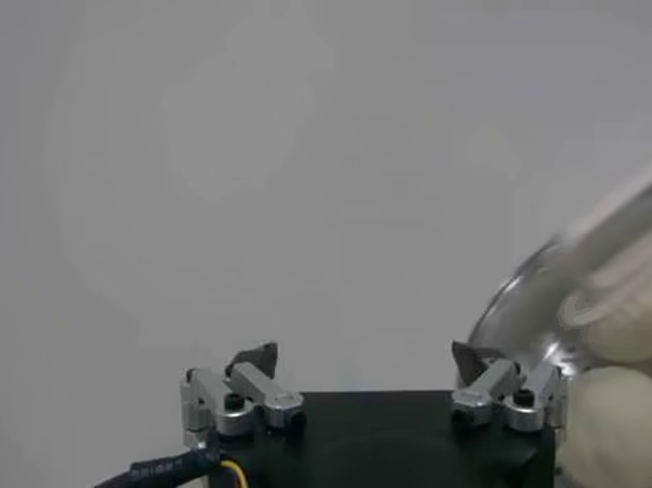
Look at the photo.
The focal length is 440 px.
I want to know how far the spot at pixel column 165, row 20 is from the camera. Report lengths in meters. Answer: 0.542 meters or so.
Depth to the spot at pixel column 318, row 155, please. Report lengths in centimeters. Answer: Maybe 56.0 centimeters.
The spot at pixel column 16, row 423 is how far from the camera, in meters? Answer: Maybe 0.613 meters.
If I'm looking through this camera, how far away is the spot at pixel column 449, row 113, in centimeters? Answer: 54.4 centimeters or so.
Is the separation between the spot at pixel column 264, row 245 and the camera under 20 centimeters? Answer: nope
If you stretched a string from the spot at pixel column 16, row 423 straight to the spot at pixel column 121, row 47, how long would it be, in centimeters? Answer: ~52.8 centimeters
